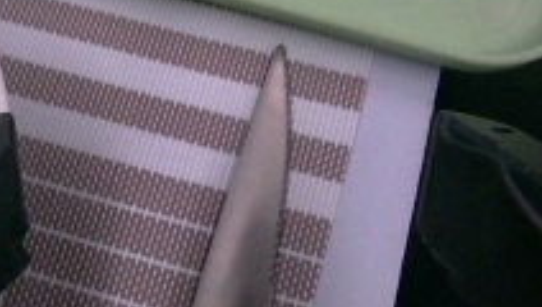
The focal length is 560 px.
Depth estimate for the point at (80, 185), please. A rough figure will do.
The camera is 16 cm from the point at (80, 185).
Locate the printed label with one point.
This photo doesn't show any printed label.
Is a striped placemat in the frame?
Yes.
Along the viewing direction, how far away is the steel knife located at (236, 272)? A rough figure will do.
Depth: 16 cm.
